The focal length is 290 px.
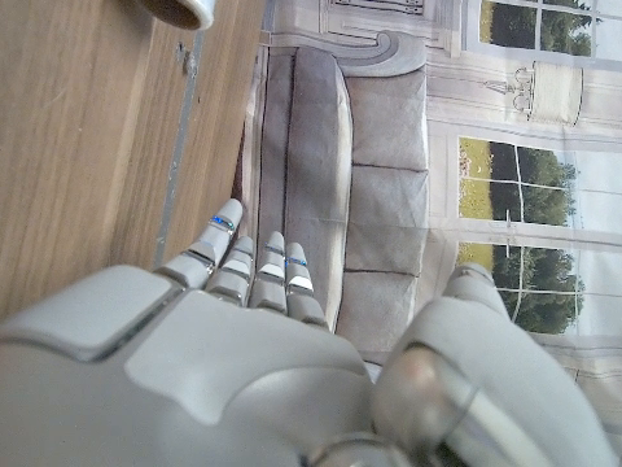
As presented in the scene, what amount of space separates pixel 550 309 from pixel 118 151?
69.0 cm

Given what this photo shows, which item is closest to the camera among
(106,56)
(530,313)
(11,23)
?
(11,23)

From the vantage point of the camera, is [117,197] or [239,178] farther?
[239,178]

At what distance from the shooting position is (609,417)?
540mm

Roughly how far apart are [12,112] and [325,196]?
439 mm

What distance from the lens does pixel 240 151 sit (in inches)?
20.94

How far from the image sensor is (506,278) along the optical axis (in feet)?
1.707

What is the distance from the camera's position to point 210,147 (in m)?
0.370

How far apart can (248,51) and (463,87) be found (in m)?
0.411

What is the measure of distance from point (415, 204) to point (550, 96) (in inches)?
14.45

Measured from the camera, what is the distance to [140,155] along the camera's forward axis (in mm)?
217

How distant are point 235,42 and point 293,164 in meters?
0.192

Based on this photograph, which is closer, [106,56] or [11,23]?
[11,23]

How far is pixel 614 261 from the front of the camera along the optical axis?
545mm

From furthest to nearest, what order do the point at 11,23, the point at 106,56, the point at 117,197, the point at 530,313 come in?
the point at 530,313 > the point at 117,197 > the point at 106,56 > the point at 11,23

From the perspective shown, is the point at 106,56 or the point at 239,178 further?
the point at 239,178

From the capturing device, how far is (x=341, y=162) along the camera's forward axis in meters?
0.524

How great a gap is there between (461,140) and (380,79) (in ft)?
0.626

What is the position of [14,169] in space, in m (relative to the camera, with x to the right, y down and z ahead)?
(-0.123, -0.025, 0.127)

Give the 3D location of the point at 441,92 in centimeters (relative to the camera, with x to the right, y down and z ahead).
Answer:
(25.7, -25.4, 56.2)

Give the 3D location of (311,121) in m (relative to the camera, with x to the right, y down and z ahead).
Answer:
(0.003, -0.189, 0.534)

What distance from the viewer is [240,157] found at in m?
0.532

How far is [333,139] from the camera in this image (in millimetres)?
527
